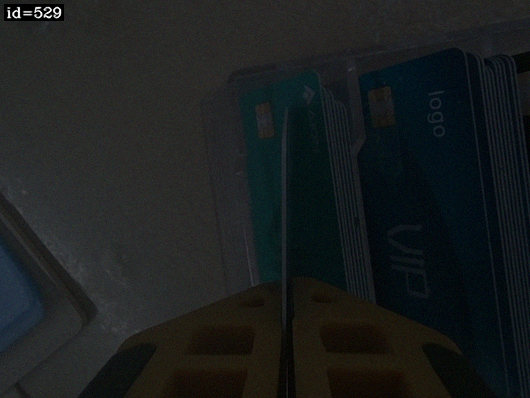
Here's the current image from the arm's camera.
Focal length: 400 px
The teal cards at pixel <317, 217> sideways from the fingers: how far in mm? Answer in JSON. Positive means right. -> {"right_mm": 8}
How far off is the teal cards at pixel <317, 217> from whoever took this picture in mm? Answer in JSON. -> {"result_mm": 111}
